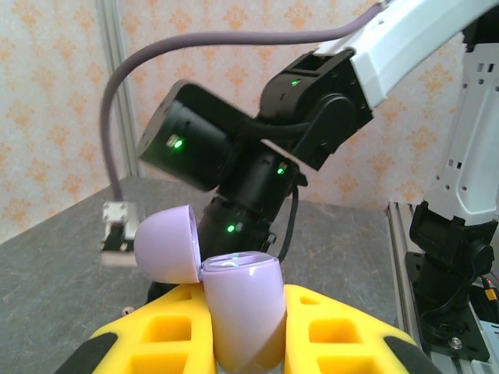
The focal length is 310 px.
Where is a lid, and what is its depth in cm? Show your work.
Location: (165, 243)
Edges: (161, 211), (171, 282)
Size in pixels = sqrt((171 - 161)^2 + (282 - 211)^2) = 72 px
True size ≈ 1.9 cm
Distance = focal length * true size / size in pixels = 310 * 1.9 / 72 = 8.2 cm
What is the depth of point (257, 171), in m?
0.24
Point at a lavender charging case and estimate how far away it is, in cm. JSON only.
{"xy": [243, 284], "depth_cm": 6.9}
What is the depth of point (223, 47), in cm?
72.4
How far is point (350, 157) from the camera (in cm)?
72.4
